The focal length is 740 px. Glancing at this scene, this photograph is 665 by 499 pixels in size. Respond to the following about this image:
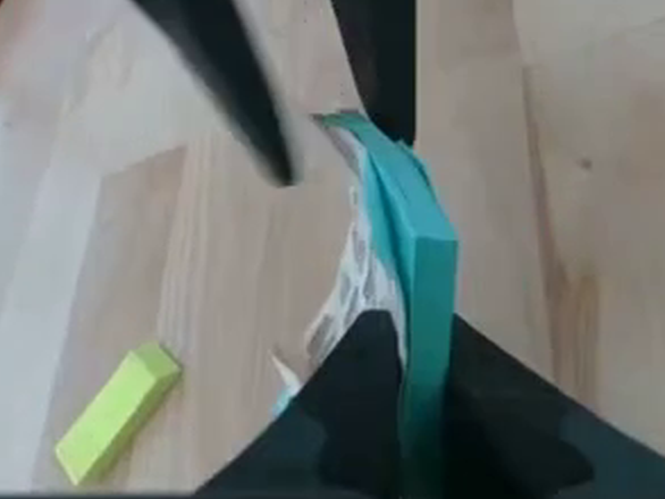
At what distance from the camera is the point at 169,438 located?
239 mm

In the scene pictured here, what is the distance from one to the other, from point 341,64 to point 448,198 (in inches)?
3.30

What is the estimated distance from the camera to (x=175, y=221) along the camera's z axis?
28.8cm

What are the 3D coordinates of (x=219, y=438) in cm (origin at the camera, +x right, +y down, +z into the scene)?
(-3.5, 5.8, 22.8)

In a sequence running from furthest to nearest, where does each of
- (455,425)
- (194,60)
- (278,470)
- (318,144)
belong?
(318,144) > (194,60) > (455,425) > (278,470)

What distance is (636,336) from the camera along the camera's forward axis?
0.176 meters

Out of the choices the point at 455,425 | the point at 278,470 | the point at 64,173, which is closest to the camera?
the point at 278,470

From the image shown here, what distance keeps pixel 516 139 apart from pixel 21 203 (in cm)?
24.7

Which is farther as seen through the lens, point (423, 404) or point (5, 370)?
point (5, 370)

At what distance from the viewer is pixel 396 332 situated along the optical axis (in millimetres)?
99

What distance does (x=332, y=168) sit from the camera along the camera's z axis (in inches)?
10.07

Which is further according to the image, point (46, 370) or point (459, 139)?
point (46, 370)

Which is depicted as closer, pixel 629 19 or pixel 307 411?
pixel 307 411

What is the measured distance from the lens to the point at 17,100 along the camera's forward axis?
411mm

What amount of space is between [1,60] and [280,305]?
311 mm

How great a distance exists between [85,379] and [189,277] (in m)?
0.054

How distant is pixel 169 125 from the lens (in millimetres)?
321

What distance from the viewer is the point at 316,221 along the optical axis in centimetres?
24.8

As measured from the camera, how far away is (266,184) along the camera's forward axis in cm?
27.0

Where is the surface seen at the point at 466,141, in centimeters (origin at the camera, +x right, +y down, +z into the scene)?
(4.2, -3.4, 23.0)

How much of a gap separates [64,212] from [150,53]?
0.090 metres

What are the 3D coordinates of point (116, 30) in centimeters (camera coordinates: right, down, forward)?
(-11.5, -11.7, 38.7)

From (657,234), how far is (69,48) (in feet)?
1.105
